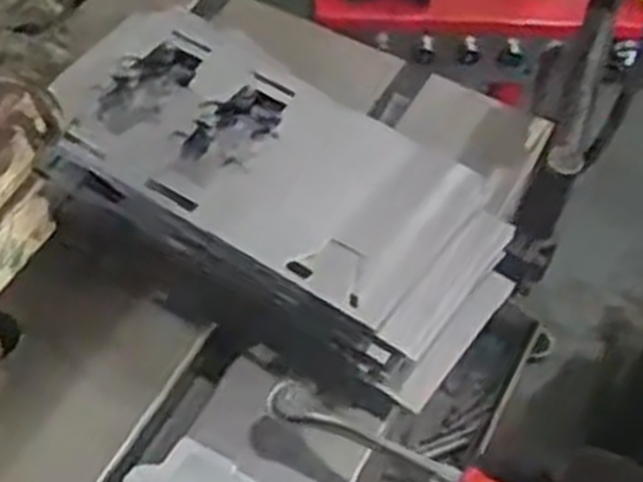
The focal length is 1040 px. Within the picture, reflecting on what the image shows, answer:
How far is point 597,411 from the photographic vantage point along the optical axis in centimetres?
192.6

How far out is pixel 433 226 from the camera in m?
0.661

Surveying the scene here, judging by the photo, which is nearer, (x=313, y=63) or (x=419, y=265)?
(x=419, y=265)

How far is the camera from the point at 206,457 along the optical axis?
0.615 meters

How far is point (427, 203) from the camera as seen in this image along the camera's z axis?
2.183 ft

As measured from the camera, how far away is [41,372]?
639 mm

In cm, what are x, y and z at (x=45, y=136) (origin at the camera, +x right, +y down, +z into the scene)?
(-15.6, -5.9, 58.4)

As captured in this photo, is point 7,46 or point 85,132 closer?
point 85,132

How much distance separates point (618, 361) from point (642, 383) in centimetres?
6.7

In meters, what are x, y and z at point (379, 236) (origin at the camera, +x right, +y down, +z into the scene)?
(0.036, -0.003, 0.641)

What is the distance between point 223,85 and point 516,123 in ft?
0.855

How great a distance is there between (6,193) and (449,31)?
82.9cm

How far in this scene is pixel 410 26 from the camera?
4.174 feet

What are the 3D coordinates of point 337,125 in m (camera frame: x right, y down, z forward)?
(0.011, -0.077, 0.691)

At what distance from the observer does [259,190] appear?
63.8 centimetres

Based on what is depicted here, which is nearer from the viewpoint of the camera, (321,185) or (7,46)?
(321,185)

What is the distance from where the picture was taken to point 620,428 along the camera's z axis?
6.130ft

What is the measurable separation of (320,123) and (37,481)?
285 millimetres

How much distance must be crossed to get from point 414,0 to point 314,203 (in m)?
0.674

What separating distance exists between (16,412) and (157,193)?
0.155 metres

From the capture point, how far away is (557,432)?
193.4 cm
